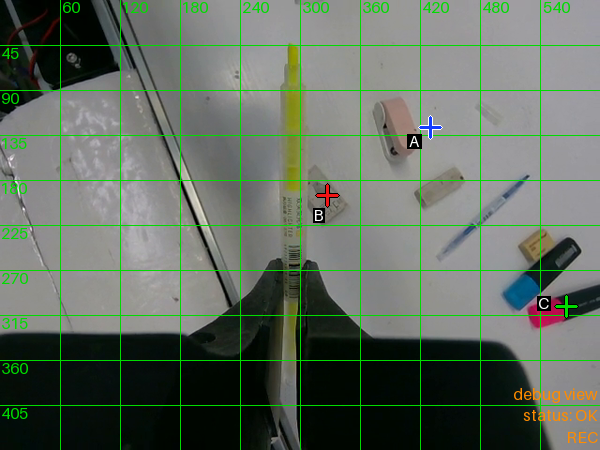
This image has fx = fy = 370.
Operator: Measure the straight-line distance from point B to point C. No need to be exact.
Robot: 30 centimetres
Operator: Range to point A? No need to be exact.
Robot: 41 centimetres
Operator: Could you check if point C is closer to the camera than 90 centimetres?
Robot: yes
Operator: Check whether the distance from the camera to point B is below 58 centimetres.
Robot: yes
